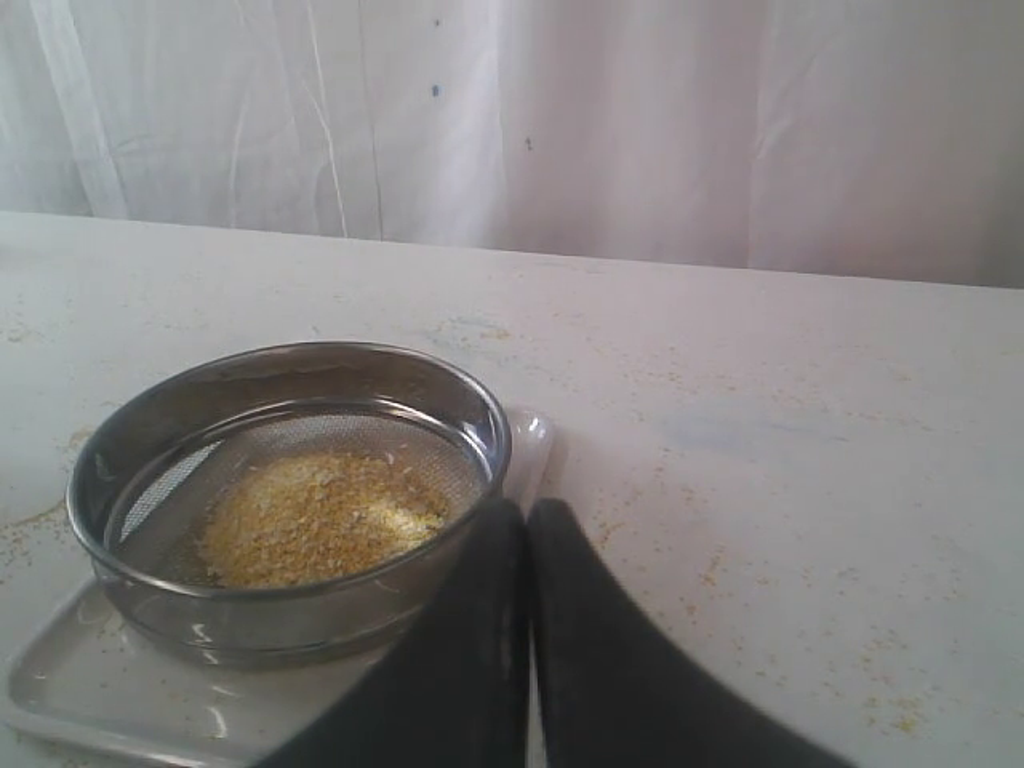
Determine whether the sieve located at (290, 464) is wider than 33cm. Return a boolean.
False
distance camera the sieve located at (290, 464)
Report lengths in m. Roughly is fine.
0.44m.
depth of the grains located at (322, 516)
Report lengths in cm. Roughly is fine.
38cm.
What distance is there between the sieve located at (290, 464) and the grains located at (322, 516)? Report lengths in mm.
62mm.
